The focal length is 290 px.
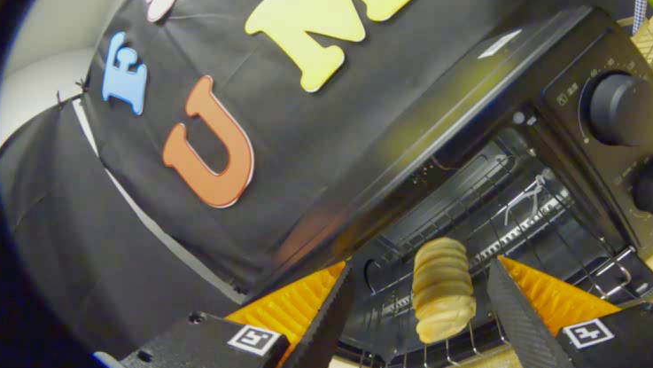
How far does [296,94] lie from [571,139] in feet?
1.81

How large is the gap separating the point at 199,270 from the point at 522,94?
96.1cm

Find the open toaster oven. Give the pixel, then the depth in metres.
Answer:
[599,121], 0.072 metres

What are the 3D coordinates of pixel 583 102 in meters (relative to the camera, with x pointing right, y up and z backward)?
(0.095, 0.035, -0.074)

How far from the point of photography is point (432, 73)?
44.7 cm

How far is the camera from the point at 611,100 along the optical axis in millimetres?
64

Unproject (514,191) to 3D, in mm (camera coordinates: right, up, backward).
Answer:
(190, -13, -254)

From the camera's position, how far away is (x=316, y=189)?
614 millimetres

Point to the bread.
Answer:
(442, 288)

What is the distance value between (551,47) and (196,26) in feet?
2.88

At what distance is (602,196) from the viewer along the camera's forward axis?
0.09 metres

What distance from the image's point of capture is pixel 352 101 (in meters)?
0.53

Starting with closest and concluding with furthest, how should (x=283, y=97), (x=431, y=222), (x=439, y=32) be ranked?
(x=431, y=222) → (x=439, y=32) → (x=283, y=97)

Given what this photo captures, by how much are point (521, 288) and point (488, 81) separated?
10.2 cm

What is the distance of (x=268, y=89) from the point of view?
600 millimetres

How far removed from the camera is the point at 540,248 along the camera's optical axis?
7.23 inches

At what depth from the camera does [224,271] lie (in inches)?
32.79

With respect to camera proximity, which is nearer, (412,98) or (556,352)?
(556,352)

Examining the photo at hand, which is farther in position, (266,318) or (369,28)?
(369,28)
